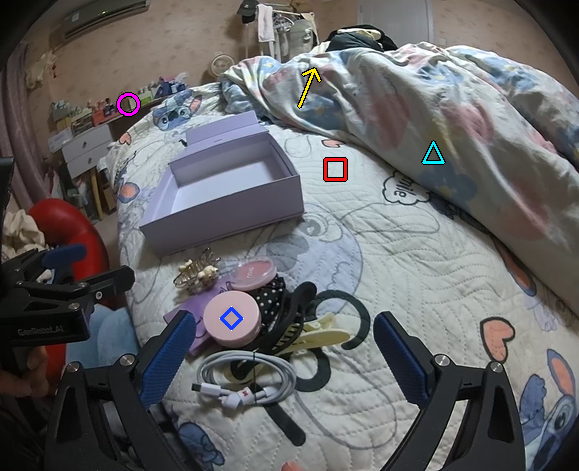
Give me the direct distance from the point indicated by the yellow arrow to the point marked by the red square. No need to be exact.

0.38 m

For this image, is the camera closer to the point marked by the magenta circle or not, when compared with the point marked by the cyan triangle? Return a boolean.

false

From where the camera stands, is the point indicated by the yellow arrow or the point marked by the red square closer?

the point marked by the red square

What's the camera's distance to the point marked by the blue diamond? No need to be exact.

0.18 m

